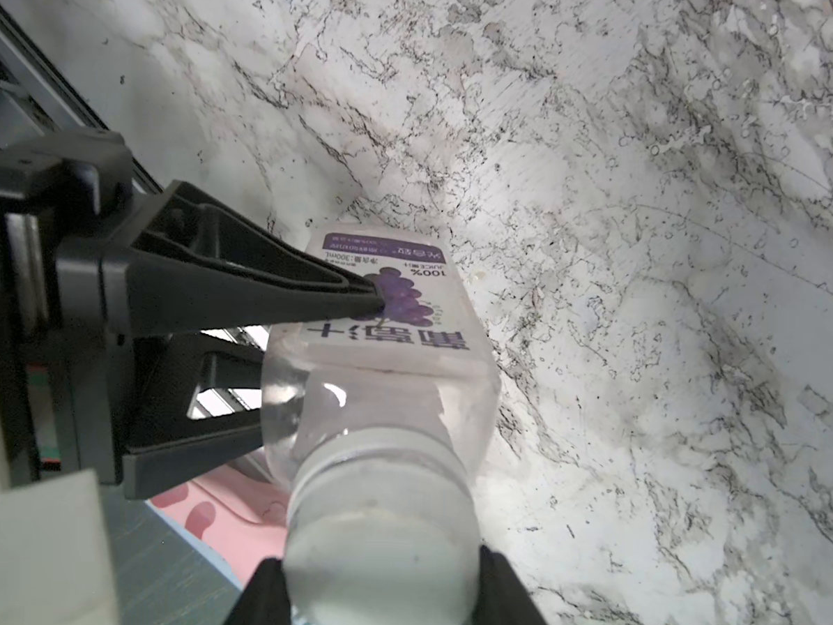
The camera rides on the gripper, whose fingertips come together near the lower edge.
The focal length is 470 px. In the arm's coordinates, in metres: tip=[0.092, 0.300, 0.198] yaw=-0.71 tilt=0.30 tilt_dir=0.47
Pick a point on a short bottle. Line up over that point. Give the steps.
Short bottle: at (389, 383)
Spot straight below the gripper: (395, 587)
Error right in the picture ≈ 0.003 m
Error up in the picture ≈ 0.027 m
Picture right, in the arm's axes = (cos(yaw), sin(yaw)) = (cos(-0.71), sin(-0.71)) = (0.758, -0.652)
Picture up, in the arm's axes = (-sin(yaw), cos(yaw)) = (0.652, 0.758)
Move = error right × picture right + error up × picture up = 0.003 × (0.758, -0.652) + 0.027 × (0.652, 0.758) = (0.020, 0.019) m
Target = tip + move = (0.092, 0.300) + (0.020, 0.019) = (0.112, 0.319) m
Distance to move = √(0.020² + 0.019²) = 0.028 m
Lined up before moving (within 0.02 m)? 0.028 ≥ 0.02, so no
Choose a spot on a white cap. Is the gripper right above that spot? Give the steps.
White cap: at (384, 529)
Spot straight below the gripper: (395, 587)
Error right in the picture ≈ -0.003 m
Error up in the picture ≈ 0.017 m
Picture right, in the arm's axes = (cos(yaw), sin(yaw)) = (cos(-0.71), sin(-0.71)) = (0.758, -0.652)
Picture up, in the arm's axes = (-sin(yaw), cos(yaw)) = (0.652, 0.758)
Move = error right × picture right + error up × picture up = -0.003 × (0.758, -0.652) + 0.017 × (0.652, 0.758) = (0.009, 0.015) m
Target = tip + move = (0.092, 0.300) + (0.009, 0.015) = (0.101, 0.315) m
Distance to move = √(0.009² + 0.015²) = 0.017 m
Lined up (within 0.02 m)? 0.017 < 0.02, so yes
